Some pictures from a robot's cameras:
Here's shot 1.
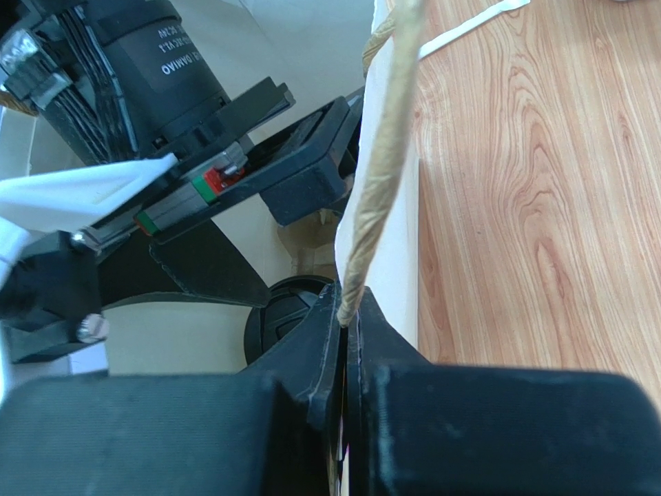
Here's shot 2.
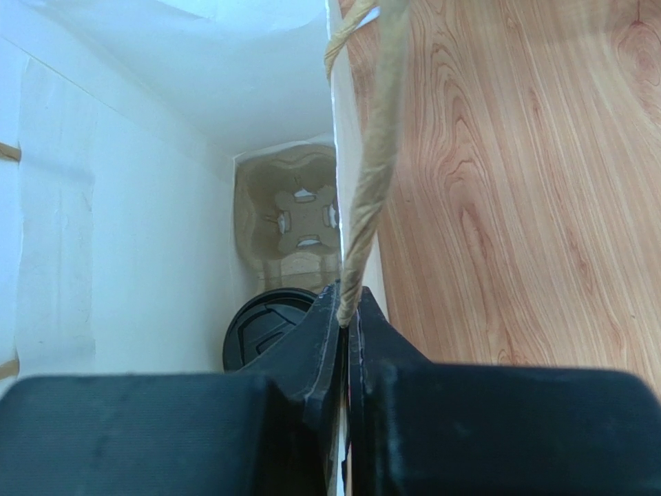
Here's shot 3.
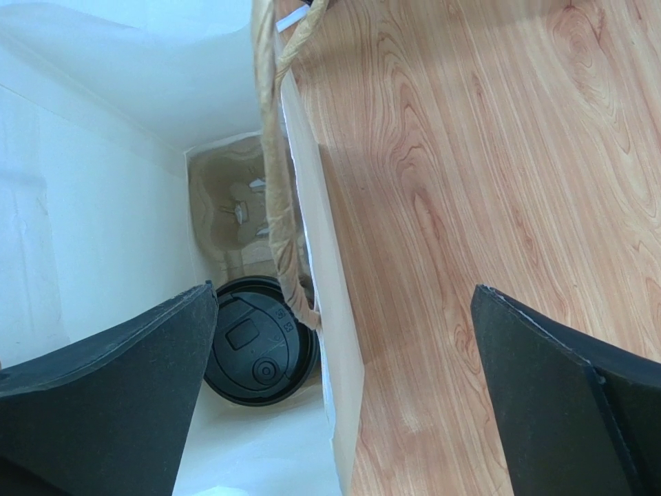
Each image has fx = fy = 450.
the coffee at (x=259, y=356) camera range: 11.7 inches.
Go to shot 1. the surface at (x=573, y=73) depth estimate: 14.7 inches.
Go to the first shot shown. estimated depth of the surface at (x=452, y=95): 15.8 inches.
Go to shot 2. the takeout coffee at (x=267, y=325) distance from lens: 13.5 inches.
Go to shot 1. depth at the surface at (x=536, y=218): 14.4 inches.
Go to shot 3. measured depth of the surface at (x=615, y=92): 15.8 inches.
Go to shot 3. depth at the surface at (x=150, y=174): 12.5 inches.
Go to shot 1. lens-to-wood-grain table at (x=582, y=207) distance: 14.0 inches.
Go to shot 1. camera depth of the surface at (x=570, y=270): 13.8 inches.
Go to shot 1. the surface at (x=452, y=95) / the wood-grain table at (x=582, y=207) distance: 5.8 inches.
